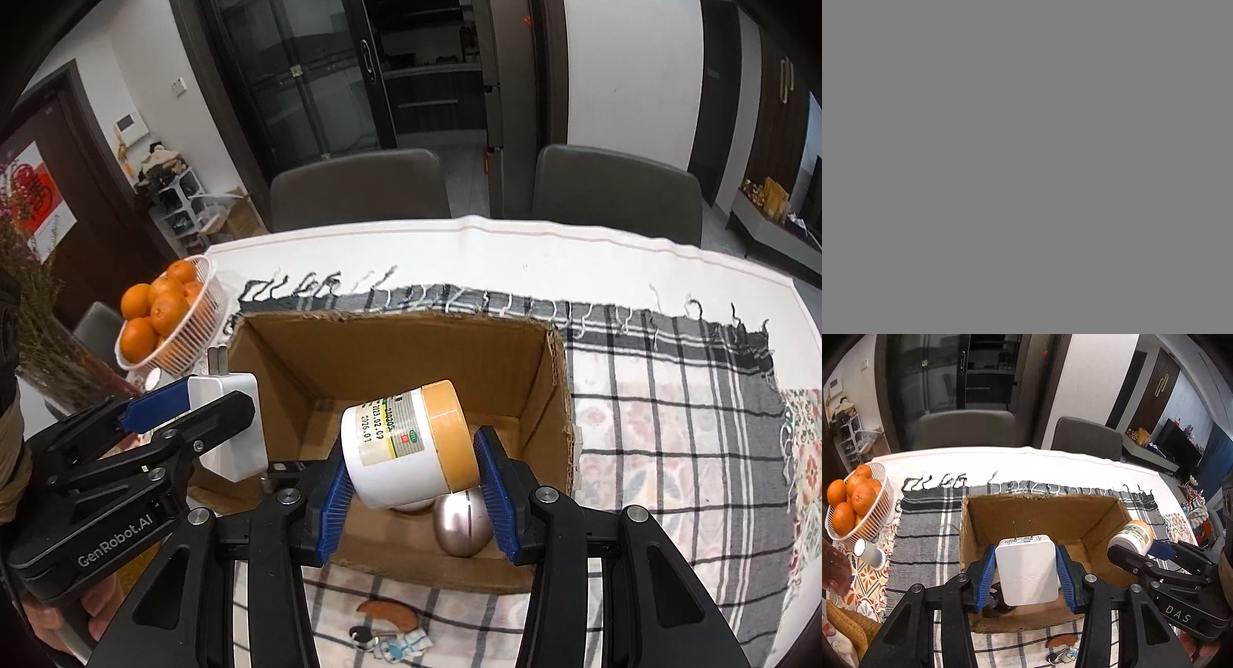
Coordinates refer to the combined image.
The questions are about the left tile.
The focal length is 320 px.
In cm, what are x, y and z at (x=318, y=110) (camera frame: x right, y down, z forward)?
(-44.2, -111.6, 108.0)

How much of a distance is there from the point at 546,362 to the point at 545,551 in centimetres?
14.4

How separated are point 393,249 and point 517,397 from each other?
327 millimetres

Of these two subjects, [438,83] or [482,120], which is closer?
[438,83]

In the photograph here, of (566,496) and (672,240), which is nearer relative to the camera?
(566,496)

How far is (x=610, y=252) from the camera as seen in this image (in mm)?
410

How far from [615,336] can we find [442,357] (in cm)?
24.5

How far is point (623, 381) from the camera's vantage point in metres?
0.297

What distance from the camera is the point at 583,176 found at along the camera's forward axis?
17.34 inches

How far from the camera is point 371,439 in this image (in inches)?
3.73

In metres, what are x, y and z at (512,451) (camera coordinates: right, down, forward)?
(0.089, 0.089, 0.274)

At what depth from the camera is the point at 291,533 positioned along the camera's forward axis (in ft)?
0.213

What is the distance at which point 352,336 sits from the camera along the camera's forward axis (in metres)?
0.224

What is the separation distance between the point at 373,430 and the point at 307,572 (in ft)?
0.841

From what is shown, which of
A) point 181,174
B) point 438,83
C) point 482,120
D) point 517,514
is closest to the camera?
point 517,514

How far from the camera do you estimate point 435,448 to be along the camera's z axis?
0.302 feet

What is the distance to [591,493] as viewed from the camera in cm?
24.3
